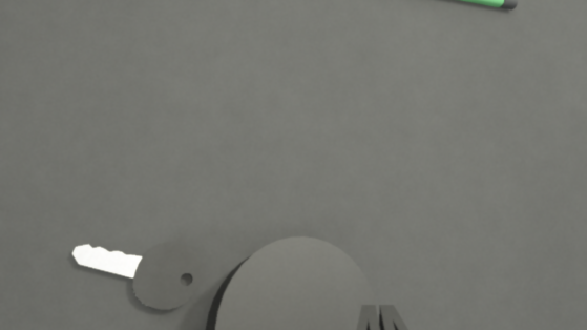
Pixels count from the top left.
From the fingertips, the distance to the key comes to 8.6 cm.
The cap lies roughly 5.7 cm from the fingertips.
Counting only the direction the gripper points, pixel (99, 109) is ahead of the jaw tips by 8.1 cm.
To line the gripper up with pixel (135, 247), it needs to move 7.4 cm left.
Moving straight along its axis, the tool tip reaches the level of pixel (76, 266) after 4.4 cm.
